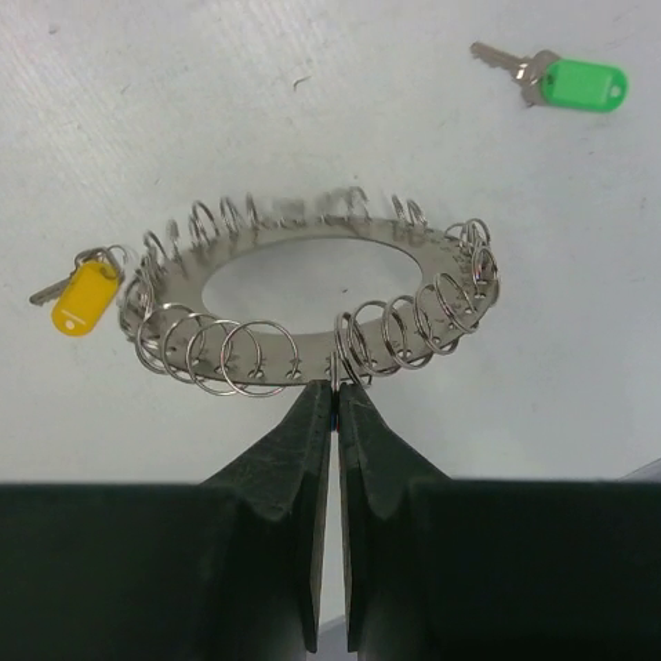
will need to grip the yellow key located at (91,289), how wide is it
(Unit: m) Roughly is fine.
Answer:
Just about 0.02m.
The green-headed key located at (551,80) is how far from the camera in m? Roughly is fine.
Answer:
It's 0.28m away.
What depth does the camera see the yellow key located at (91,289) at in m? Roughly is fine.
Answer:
Somewhere near 0.29m.
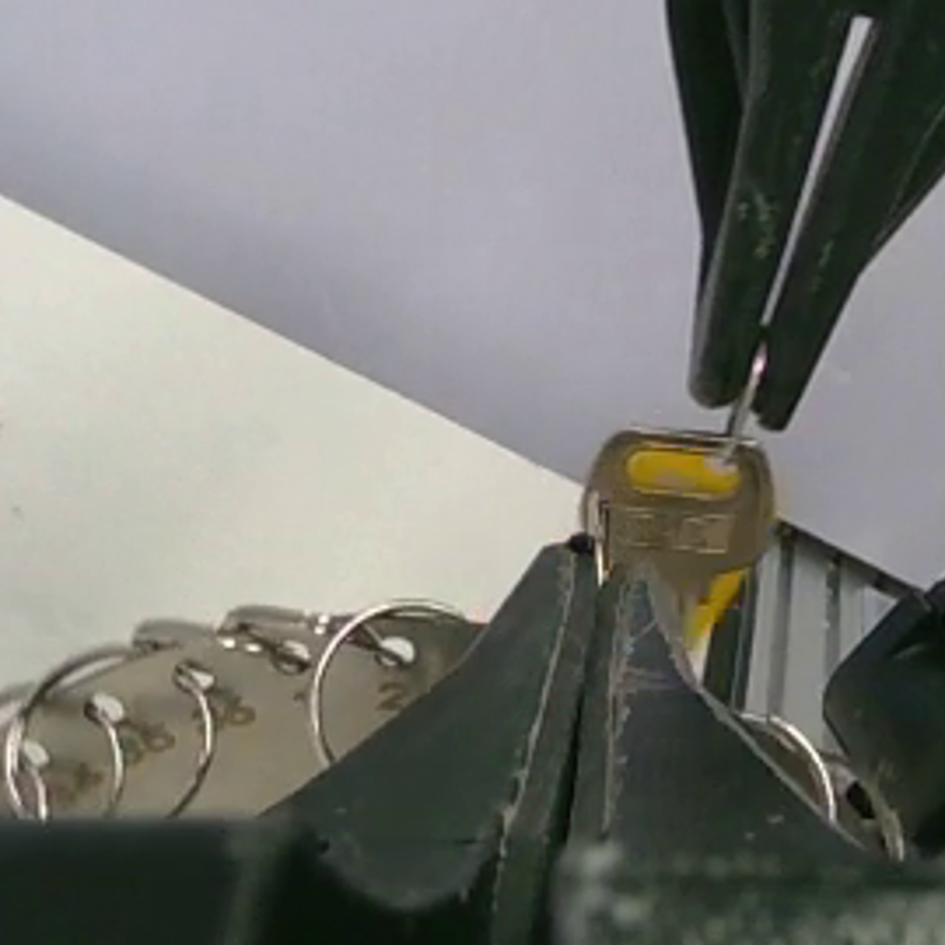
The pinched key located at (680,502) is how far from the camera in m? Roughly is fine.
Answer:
It's 0.18m away.
